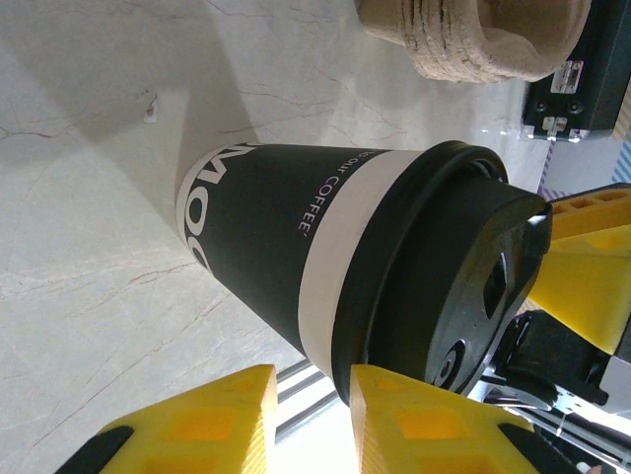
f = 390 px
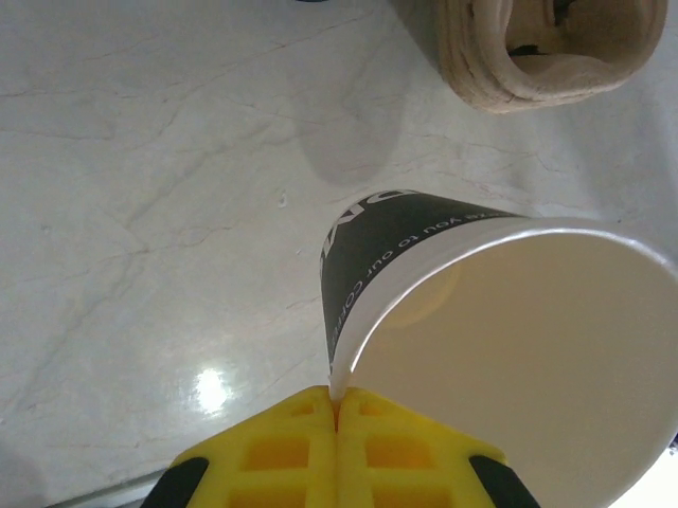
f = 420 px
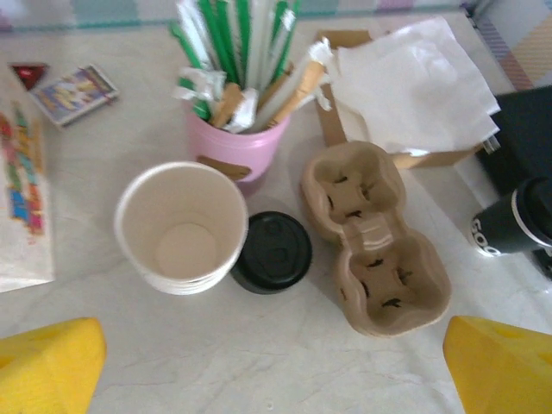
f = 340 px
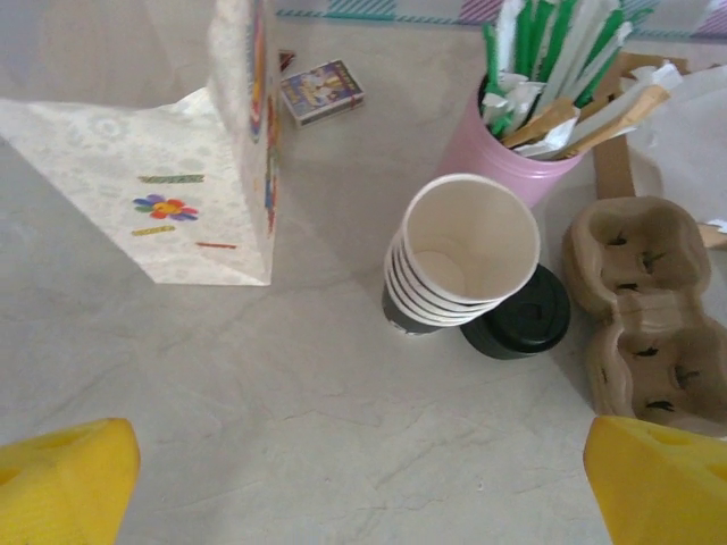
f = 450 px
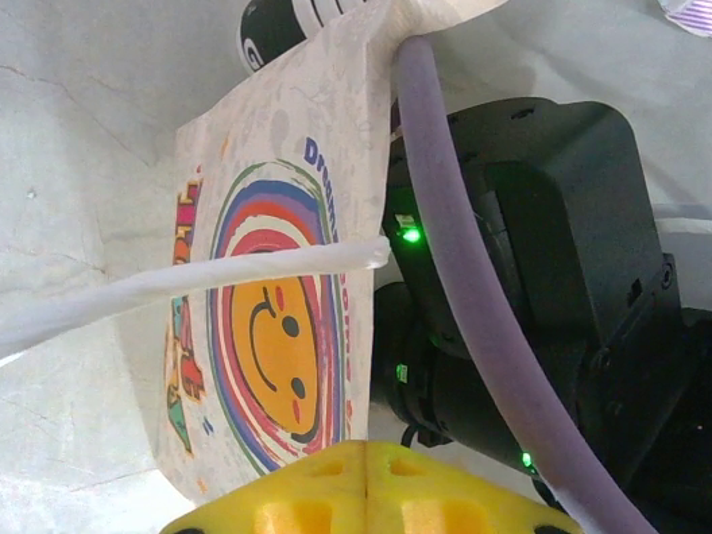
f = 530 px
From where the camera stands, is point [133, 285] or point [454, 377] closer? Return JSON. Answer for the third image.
{"value": "point [454, 377]"}
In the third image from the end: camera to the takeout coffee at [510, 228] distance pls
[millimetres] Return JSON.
{"value_mm": 408}
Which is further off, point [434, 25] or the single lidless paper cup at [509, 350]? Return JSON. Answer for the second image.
{"value": "point [434, 25]"}
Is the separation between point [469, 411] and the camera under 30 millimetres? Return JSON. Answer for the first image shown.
{"value": false}
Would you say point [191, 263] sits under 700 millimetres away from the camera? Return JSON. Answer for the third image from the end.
{"value": true}
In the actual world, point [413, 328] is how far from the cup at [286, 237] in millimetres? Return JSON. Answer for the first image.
{"value_mm": 44}
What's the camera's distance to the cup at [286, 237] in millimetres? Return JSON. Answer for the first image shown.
{"value_mm": 113}
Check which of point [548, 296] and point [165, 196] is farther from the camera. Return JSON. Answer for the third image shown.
{"value": "point [548, 296]"}
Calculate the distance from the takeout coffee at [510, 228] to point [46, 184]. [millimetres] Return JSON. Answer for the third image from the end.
{"value_mm": 552}
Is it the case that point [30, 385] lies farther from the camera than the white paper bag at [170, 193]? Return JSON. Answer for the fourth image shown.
{"value": true}
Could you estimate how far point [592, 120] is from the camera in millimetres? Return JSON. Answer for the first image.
{"value_mm": 407}
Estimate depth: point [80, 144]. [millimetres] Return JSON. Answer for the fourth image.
{"value_mm": 223}
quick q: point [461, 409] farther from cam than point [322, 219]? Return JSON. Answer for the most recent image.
{"value": true}
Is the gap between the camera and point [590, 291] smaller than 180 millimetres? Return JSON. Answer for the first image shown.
{"value": true}
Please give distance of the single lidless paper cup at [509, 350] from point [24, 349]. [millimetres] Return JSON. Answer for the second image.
{"value_mm": 267}
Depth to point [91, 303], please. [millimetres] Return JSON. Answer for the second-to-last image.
{"value_mm": 419}
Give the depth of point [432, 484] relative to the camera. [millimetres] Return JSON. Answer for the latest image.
{"value_mm": 73}
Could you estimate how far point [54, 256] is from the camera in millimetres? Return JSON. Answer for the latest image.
{"value_mm": 288}
